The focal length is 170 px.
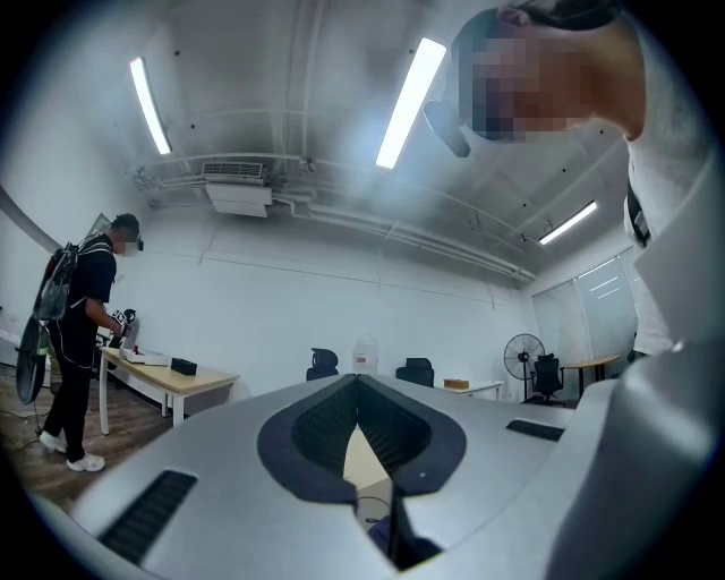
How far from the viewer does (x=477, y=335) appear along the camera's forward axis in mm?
2552

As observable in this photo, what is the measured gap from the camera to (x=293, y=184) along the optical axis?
2008 mm

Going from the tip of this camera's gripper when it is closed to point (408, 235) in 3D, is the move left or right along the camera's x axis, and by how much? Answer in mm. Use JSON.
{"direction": "right", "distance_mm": 677}

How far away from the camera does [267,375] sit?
1.685 metres

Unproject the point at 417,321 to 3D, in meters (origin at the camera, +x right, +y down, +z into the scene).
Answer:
(0.824, 0.459, 2.379)

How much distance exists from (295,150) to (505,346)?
16.021ft

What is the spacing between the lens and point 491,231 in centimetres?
318.7

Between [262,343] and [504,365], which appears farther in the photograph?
[504,365]

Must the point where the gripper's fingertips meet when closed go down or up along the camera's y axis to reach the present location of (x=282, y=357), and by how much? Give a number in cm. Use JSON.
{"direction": "down", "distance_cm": 73.7}

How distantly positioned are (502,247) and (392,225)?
3.142 meters

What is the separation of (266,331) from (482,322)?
3.421 meters

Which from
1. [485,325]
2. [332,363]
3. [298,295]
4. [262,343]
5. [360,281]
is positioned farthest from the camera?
[485,325]

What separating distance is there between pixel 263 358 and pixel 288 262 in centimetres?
130.0

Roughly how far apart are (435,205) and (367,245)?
1.469 m

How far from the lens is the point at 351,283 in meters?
2.369

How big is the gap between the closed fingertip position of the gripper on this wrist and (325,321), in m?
2.059

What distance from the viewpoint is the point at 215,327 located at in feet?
5.586

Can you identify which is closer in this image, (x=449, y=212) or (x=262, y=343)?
(x=262, y=343)

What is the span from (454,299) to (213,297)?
11.933 ft

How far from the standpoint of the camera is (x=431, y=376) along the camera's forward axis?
1907 millimetres

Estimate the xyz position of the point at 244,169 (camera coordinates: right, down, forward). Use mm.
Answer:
(-1378, -1428, 1539)

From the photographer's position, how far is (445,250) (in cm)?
252.2

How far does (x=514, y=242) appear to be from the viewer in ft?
10.460

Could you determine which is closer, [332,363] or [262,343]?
[332,363]

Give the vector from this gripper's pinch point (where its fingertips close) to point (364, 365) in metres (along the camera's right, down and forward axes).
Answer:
(0.032, 0.784, 1.678)

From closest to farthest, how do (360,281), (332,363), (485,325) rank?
(332,363) → (360,281) → (485,325)

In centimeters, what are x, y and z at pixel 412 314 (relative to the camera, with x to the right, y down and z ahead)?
(76.1, 36.1, 240.3)
